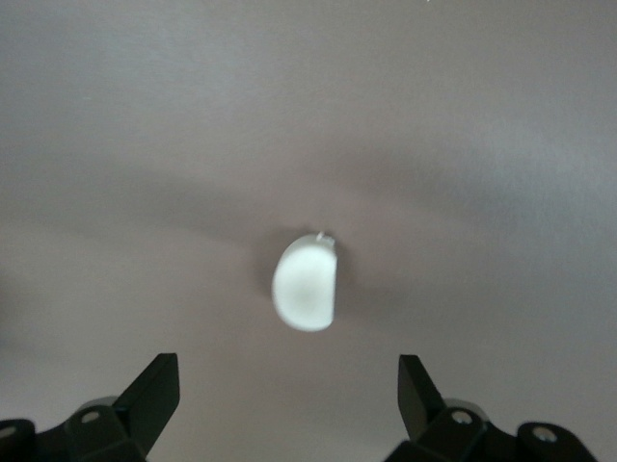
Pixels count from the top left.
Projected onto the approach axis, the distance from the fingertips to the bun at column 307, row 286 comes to 8.4cm.
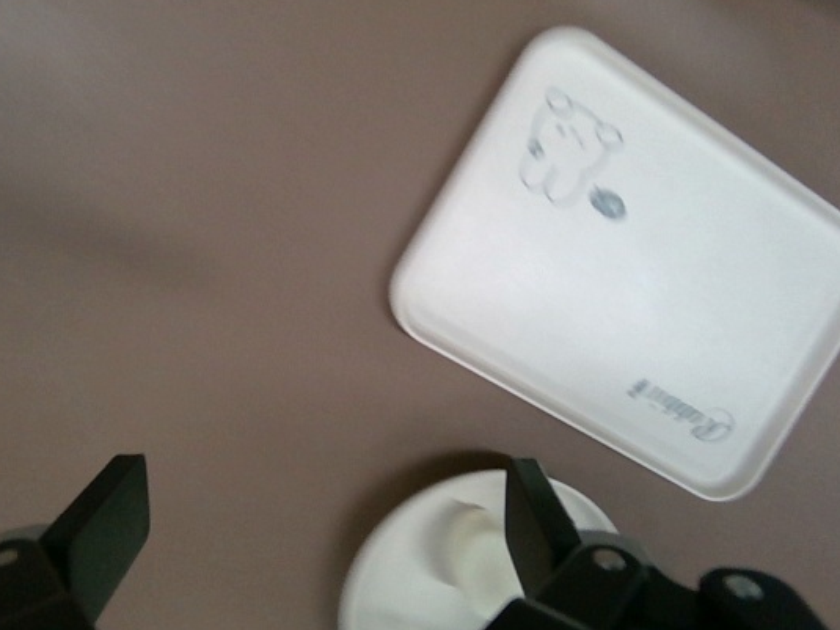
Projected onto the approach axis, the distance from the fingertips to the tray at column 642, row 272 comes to 23.8cm.
